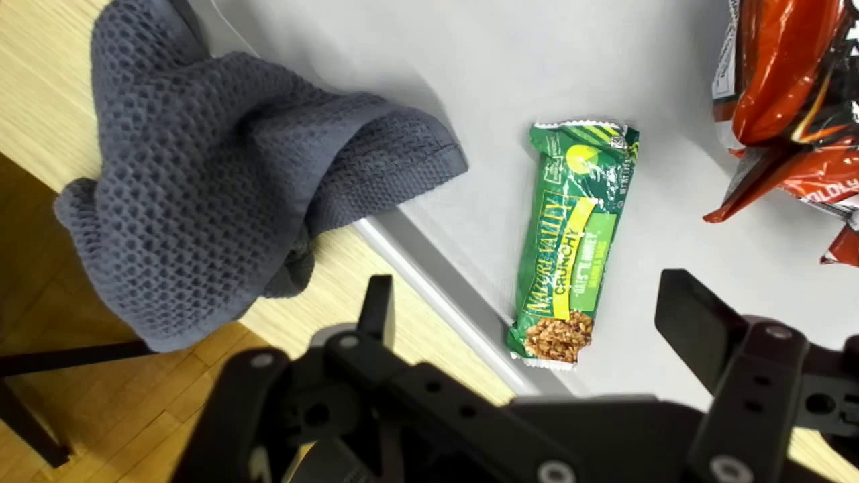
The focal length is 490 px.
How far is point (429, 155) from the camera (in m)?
0.24
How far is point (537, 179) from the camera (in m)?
0.24
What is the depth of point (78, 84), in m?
0.25
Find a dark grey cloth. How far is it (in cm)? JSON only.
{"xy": [251, 159], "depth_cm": 20.9}
